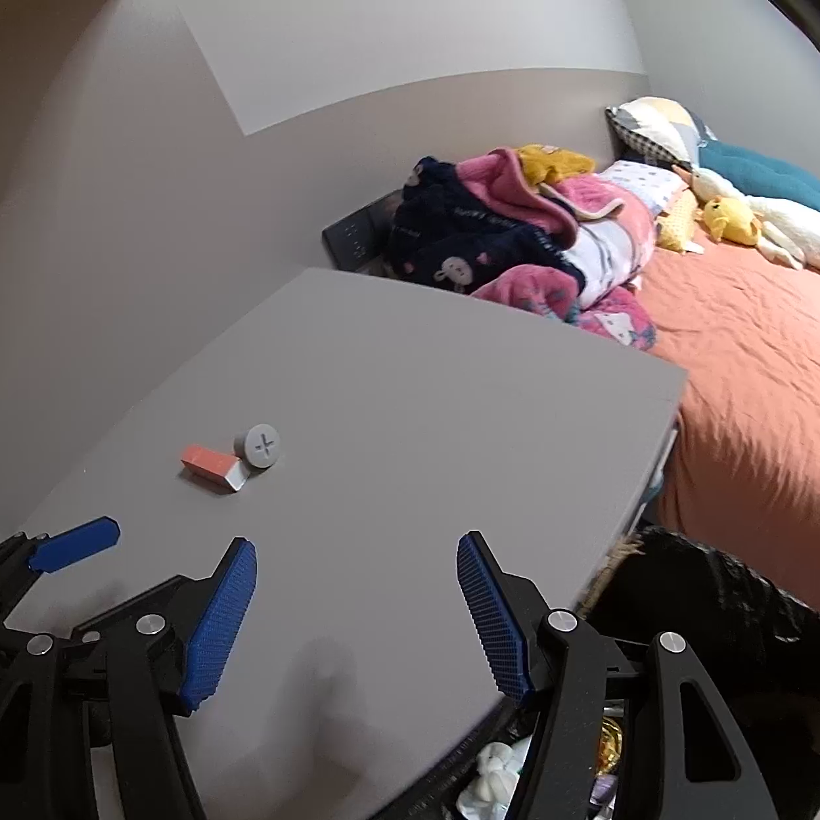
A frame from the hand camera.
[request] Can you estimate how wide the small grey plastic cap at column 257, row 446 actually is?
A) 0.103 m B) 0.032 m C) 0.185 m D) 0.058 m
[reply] B
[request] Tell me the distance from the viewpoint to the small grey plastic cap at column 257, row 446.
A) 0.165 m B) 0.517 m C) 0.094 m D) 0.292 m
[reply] D
